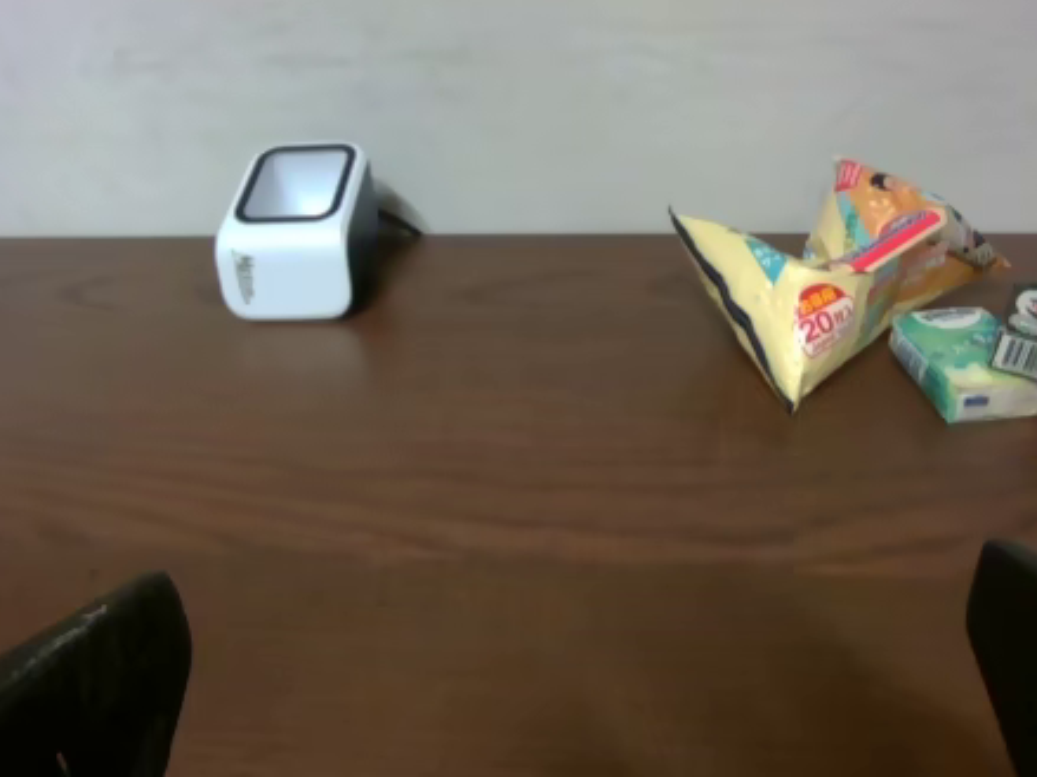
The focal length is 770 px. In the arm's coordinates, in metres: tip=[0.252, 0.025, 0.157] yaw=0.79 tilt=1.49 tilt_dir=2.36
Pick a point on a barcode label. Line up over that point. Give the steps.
Barcode label: pixel (1031, 360)
Where the gripper would land: below the picture
Offset right in the picture ≈ 0.225 m
Offset up in the picture ≈ 0.259 m
Picture right, in the arm's axes = (cos(yaw), sin(yaw)) = (cos(0.79), sin(0.79)) = (0.704, 0.710)
Picture up, in the arm's axes = (-sin(yaw), cos(yaw)) = (-0.710, 0.704)
Move = offset right · picture right + offset up · picture up = 0.225 · (0.704, 0.710) + 0.259 · (-0.710, 0.704) = (-0.025, 0.342) m
New position = tip + move = (0.252, 0.025) + (-0.025, 0.342) = (0.227, 0.367) m
Length of the move = √((-0.025)² + 0.342²) = 0.343 m
Already lined up (within 0.02 m)? 0.343 ≥ 0.02, so no
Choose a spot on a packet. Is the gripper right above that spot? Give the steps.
Packet: pixel (811, 305)
Where the gripper would land: below the picture
Offset right in the picture ≈ 0.125 m
Offset up in the picture ≈ 0.297 m
Picture right, in the arm's axes = (cos(yaw), sin(yaw)) = (cos(0.79), sin(0.79)) = (0.704, 0.710)
Picture up, in the arm's axes = (-sin(yaw), cos(yaw)) = (-0.710, 0.704)
Move = offset right · picture right + offset up · picture up = 0.125 · (0.704, 0.710) + 0.297 · (-0.710, 0.704) = (-0.123, 0.298) m
New position = tip + move = (0.252, 0.025) + (-0.123, 0.298) = (0.129, 0.323) m
Length of the move = √((-0.123)² + 0.298²) = 0.322 m
Lined up (within 0.02 m)? 0.322 ≥ 0.02, so no
